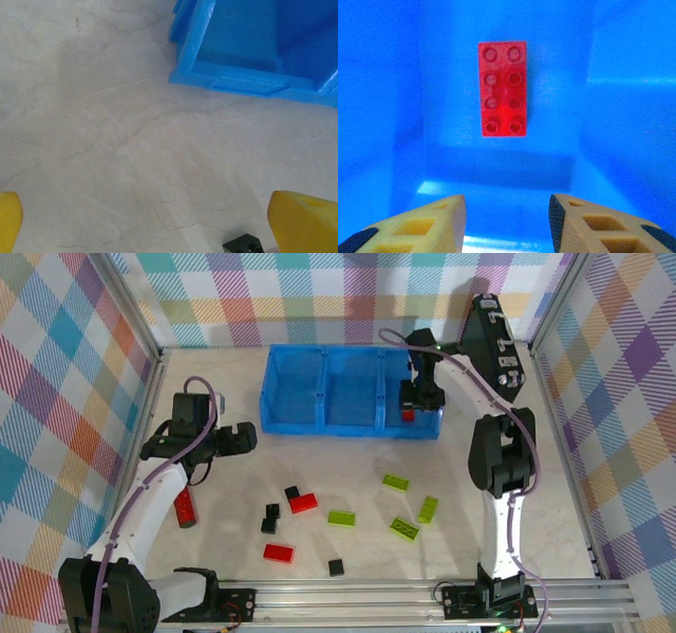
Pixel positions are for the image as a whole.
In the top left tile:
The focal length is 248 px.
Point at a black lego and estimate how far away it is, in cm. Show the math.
Location: (250, 250)
Endpoints: (223, 247), (261, 247)
Size in the image = 261 - 223 = 38 px
True size ≈ 3.6 cm
Distance = focal length · true size / size in the image = 248 · 3.6 / 38 = 23.5 cm
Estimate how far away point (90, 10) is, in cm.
28.1
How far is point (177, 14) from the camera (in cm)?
24.1
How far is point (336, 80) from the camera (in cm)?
22.8
